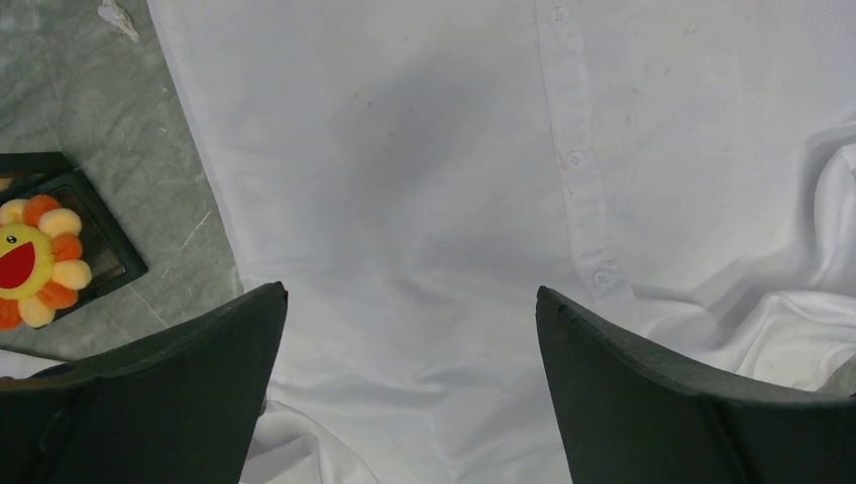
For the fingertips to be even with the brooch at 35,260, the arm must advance 2.0in.
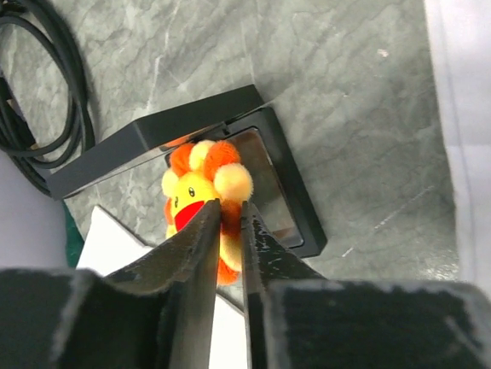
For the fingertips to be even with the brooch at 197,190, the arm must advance 0.3in.
